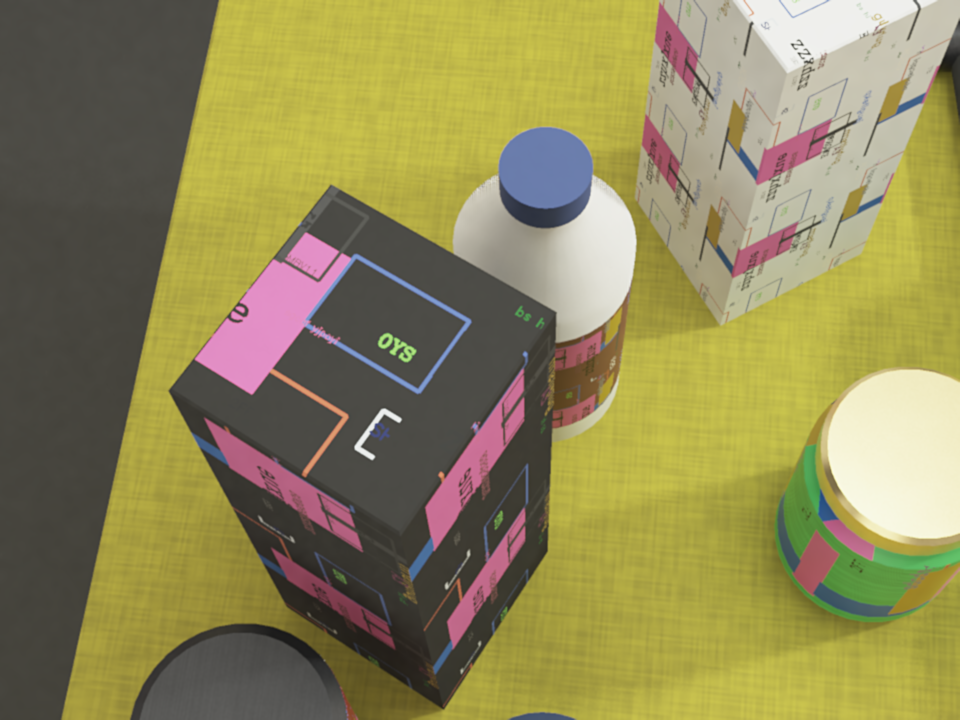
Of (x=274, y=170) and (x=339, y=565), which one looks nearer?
(x=339, y=565)

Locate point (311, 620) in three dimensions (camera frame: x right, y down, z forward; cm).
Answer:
(-6.4, 9.9, 58.7)

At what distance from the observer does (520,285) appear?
51.2 cm

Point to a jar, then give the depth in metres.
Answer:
(877, 497), 0.508 metres

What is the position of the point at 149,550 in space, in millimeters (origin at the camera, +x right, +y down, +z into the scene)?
(-131, 75, 608)

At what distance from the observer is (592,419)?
24.29 inches

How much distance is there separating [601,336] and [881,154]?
0.127m

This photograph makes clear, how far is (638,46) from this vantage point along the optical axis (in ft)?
2.292

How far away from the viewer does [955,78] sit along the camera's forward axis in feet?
2.196

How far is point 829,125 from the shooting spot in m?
0.523

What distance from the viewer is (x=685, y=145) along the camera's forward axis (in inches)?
22.89

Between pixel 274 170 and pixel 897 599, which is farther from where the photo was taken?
pixel 274 170

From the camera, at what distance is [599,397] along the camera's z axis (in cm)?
60.1

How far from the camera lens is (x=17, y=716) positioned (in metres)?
1.304

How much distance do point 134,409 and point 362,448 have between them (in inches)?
10.49

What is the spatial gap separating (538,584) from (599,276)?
0.467 ft

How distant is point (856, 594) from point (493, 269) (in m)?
0.179

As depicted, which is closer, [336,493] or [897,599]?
[336,493]
